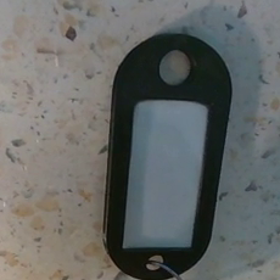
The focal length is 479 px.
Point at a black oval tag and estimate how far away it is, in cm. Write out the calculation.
Position in the image: (168, 167)
Edge pixels: (157, 279), (176, 34)
Span in the image = sqrt((176 - 157)^2 + (279 - 34)^2) = 246 px
True span: about 5.0 cm
Depth = focal length * true span / span in the image = 479 * 5.0 / 246 = 9.7 cm
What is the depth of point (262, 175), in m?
0.10
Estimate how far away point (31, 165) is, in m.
0.09
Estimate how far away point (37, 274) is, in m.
0.10
